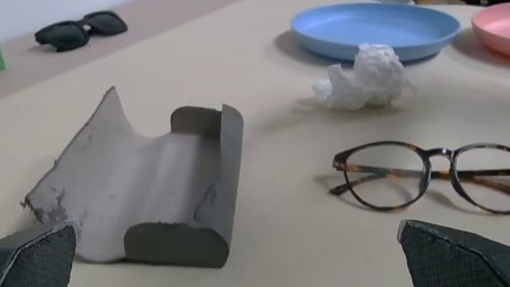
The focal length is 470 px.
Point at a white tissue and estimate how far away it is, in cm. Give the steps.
Pixel: (377, 83)
Edges: (324, 103), (400, 63)
Size in pixels = √((400 - 324)² + (103 - 63)²) = 86 px
True size ≈ 7.1 cm
Depth = focal length × true size / size in pixels = 470 × 7.1 / 86 = 38.8 cm
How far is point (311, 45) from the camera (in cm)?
51.2
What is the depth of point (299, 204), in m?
0.290
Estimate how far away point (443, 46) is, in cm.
48.8
